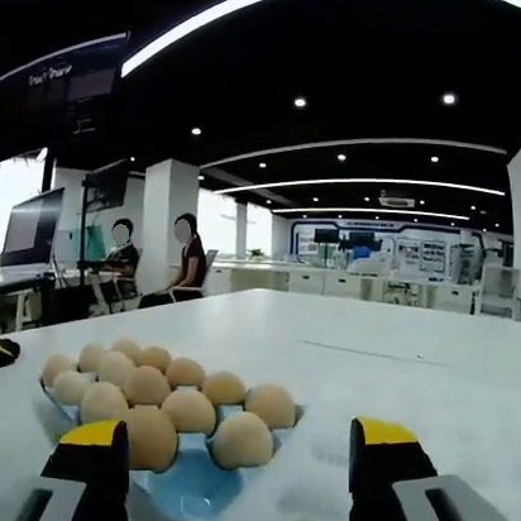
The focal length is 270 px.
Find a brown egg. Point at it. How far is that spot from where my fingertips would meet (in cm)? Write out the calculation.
Where the fingertips would meet: pixel (260, 407), depth ≈ 12.8 cm
Brown egg: pixel (224, 388), depth ≈ 21.0 cm
Ahead = object depth - fingertip depth = 21.0 - 12.8 = 8.2 cm
Right of the fingertips ≈ -2.3 cm
Down from the fingertips ≈ 1.8 cm
Total distance = √(ahead² + right² + down²) = √(8.2² + (-2.3)² + 1.8²) = 8.7 cm
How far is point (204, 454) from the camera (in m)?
0.148
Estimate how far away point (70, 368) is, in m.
0.226
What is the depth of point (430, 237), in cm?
488.1
